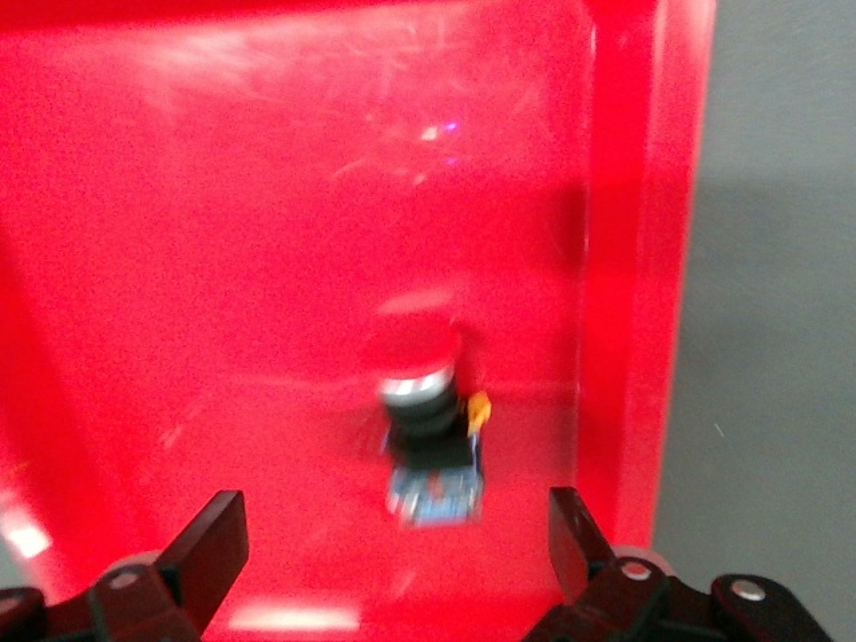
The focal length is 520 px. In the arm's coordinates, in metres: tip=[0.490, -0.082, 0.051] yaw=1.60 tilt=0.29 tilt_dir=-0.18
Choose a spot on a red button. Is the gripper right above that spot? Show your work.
Red button: pixel (421, 403)
Going straight down, the gripper lands at: (408, 466)
Error right in the image ≈ 0.006 m
Error up in the image ≈ 0.026 m
Image right, in the arm's axes = (cos(yaw), sin(yaw)) = (cos(1.60), sin(1.60)) = (-0.029, 1.000)
Image up, in the arm's axes = (-sin(yaw), cos(yaw)) = (-1.000, -0.029)
Move = error right × image right + error up × image up = 0.006 × (-0.029, 1.000) + 0.026 × (-1.000, -0.029) = (-0.026, 0.005) m
Goal = tip + move = (0.490, -0.082) + (-0.026, 0.005) = (0.464, -0.077) m
Distance to move = √((-0.026)² + 0.005²) = 0.026 m
Lined up (within 0.02 m)? 0.026 ≥ 0.02, so no
